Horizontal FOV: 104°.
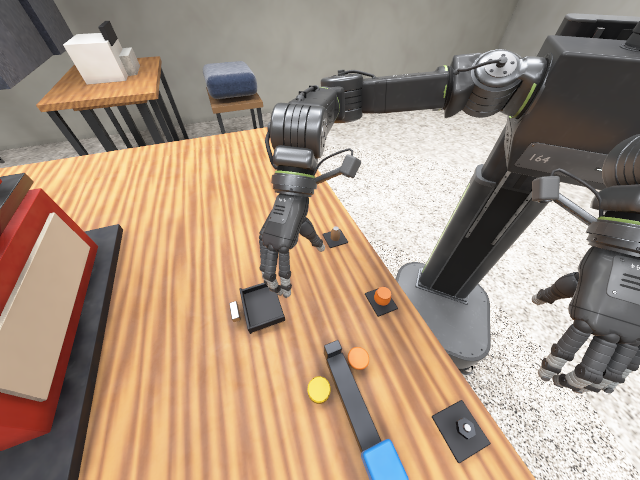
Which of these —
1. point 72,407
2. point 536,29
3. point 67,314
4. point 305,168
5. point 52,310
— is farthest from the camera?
point 536,29

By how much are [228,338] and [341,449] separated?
0.302 m

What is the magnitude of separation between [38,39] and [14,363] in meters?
2.594

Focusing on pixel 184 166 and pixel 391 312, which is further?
pixel 184 166

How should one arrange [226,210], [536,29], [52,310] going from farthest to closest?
[536,29], [226,210], [52,310]

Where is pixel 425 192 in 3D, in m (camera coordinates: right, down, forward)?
(0.920, -0.414, 2.190)

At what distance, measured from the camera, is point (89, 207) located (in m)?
0.838

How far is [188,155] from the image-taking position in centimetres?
106.8

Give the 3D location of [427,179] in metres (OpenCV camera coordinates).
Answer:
(0.994, -0.560, 2.323)

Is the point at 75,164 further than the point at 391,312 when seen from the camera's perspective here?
Yes

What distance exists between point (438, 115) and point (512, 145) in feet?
10.928

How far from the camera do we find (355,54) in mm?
3214

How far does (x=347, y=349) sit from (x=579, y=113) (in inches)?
24.81

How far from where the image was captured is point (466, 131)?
9.849ft

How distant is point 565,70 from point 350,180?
1892 mm

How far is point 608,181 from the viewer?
0.258 meters

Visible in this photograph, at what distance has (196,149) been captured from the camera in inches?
43.42

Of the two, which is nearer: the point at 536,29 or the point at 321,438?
the point at 321,438

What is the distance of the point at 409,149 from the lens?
2.697 meters

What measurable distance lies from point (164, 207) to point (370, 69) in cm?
359.9

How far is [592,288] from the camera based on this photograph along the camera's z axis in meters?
0.238

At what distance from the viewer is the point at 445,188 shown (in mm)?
2232

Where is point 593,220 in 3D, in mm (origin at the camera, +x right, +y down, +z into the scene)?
(278, -20, 256)
